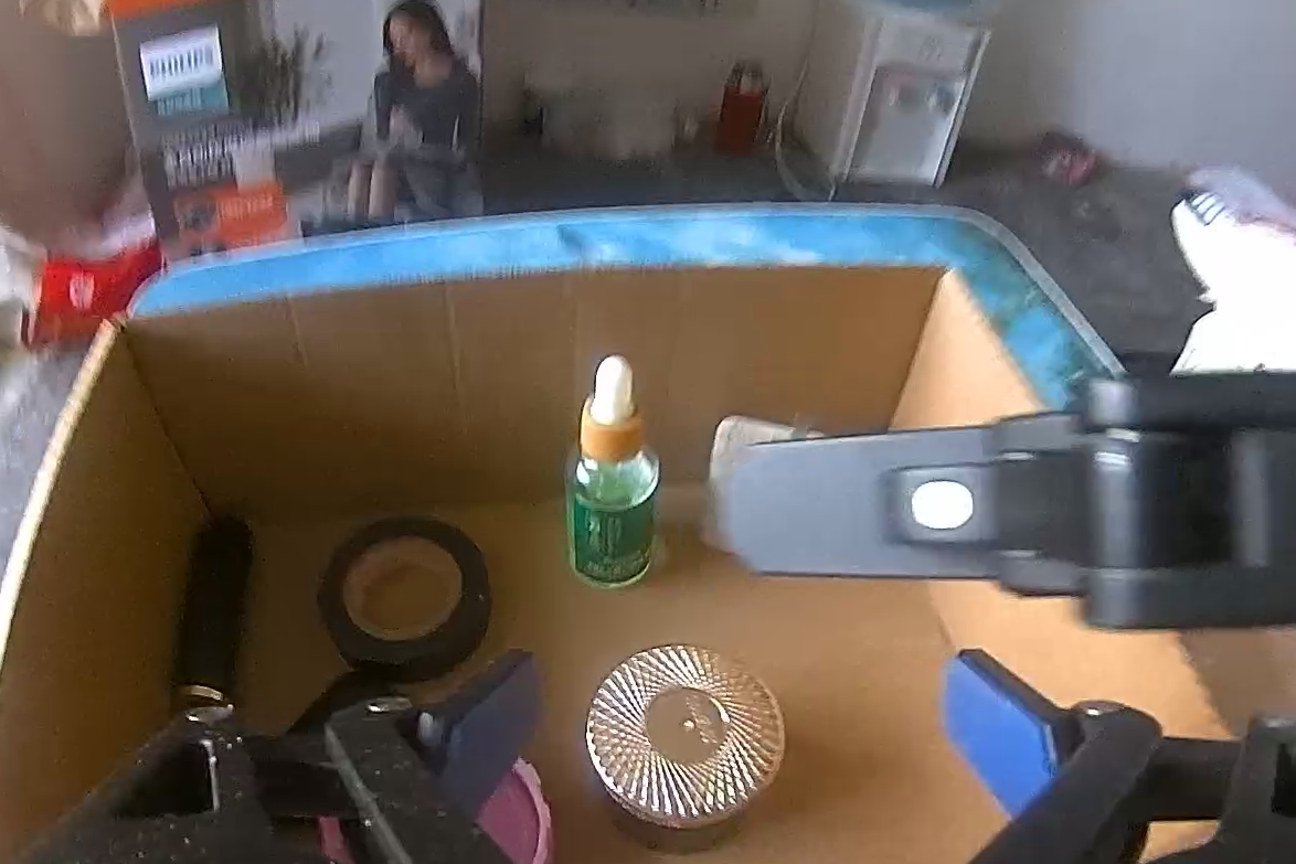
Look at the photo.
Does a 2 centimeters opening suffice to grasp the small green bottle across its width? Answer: Nope
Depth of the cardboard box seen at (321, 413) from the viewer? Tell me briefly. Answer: I'd say 28.4 centimeters.
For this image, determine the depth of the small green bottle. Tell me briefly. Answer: That's 28.8 centimeters.
